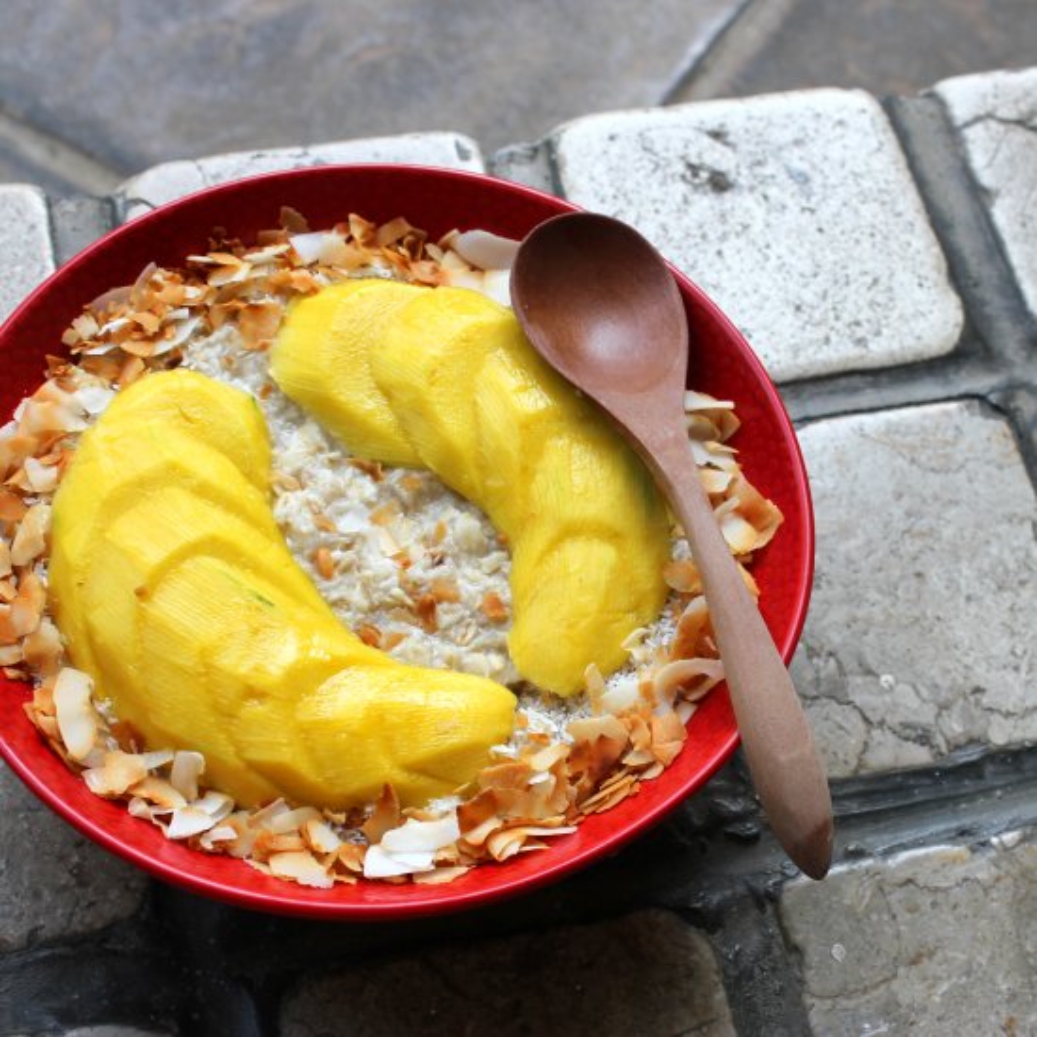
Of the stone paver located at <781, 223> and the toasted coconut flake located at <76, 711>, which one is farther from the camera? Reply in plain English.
The stone paver lies farther out.

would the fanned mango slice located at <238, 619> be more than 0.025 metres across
Yes.

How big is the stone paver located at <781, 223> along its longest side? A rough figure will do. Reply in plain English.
I'd put the stone paver located at <781, 223> at 0.12 metres.

